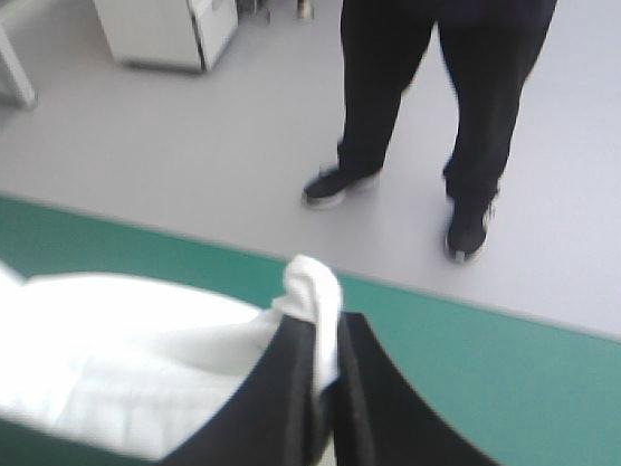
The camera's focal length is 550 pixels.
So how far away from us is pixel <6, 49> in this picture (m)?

approximately 1.98 m

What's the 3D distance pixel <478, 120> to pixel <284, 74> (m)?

approximately 1.18 m

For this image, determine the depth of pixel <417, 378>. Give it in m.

approximately 0.51 m

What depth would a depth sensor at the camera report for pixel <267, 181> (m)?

approximately 1.80 m

